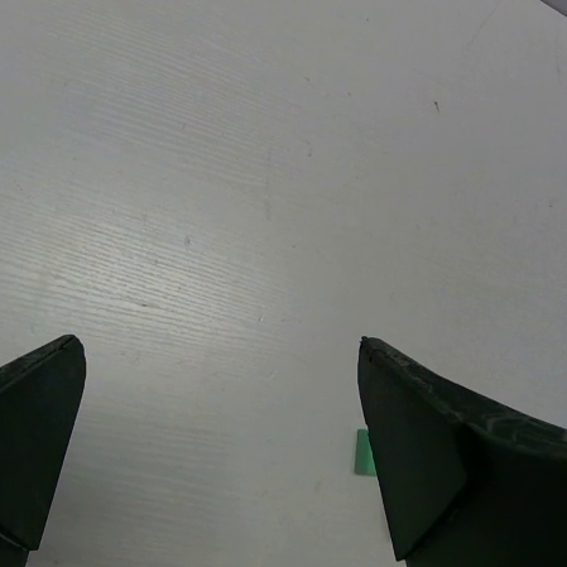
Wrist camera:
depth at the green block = 14 inches.
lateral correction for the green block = Right by 4 inches.
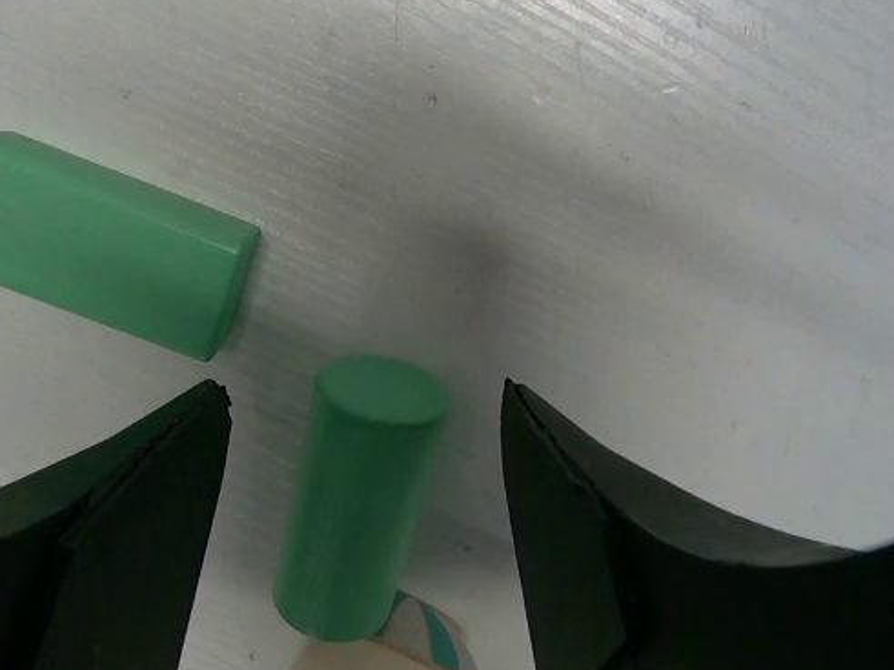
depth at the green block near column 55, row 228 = 6 inches.
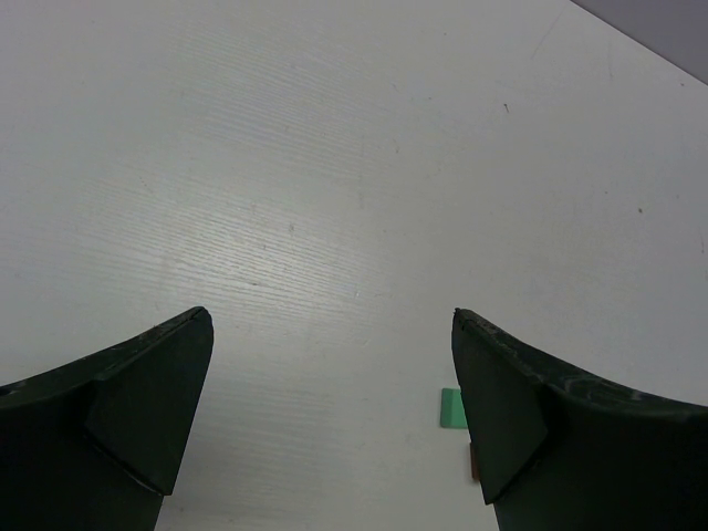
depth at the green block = 14 inches.
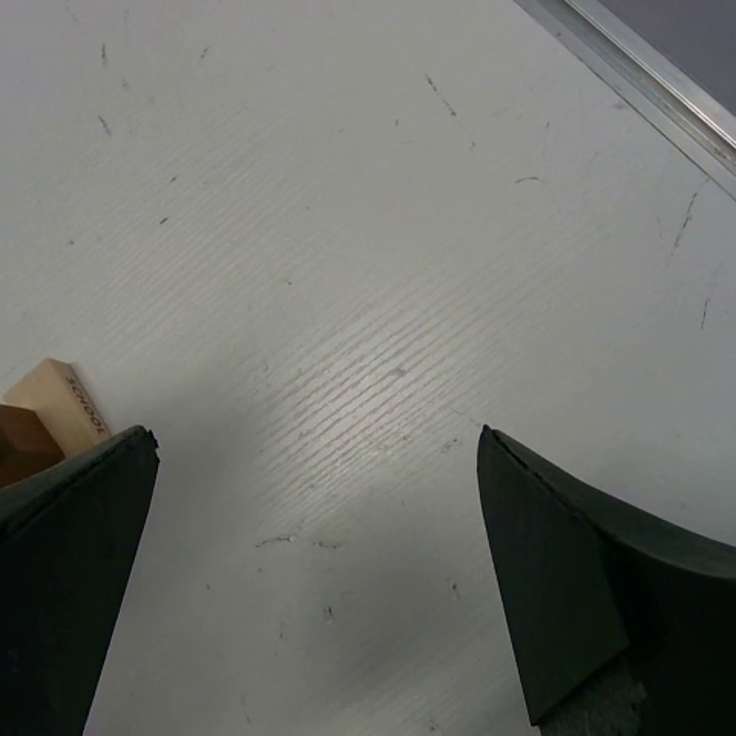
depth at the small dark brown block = 10 inches.
